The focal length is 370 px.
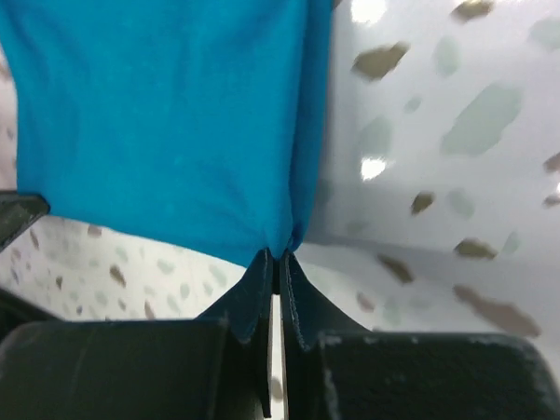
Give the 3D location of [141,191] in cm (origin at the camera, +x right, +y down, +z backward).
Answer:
(-8.1, -1.1, -21.4)

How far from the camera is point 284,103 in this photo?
146 millimetres

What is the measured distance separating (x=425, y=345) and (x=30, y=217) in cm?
28.4

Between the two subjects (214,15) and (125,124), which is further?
(125,124)

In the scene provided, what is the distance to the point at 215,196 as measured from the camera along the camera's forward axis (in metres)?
0.185

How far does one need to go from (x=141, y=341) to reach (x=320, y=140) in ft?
0.412

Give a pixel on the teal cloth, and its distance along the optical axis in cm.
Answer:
(161, 106), 19.1 cm

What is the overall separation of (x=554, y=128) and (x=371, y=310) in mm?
99

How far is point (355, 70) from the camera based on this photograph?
0.441 feet

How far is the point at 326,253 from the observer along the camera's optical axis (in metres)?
0.169

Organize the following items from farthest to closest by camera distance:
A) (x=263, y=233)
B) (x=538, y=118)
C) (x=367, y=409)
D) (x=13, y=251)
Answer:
1. (x=13, y=251)
2. (x=263, y=233)
3. (x=538, y=118)
4. (x=367, y=409)

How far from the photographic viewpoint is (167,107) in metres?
0.188

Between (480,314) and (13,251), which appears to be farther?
(13,251)

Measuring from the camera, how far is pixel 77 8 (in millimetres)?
203

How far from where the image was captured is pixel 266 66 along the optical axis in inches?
5.84

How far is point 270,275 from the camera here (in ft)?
0.374

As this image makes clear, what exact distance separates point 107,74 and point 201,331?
0.213 meters

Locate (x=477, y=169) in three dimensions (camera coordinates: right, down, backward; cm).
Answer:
(6.7, -1.4, -12.3)
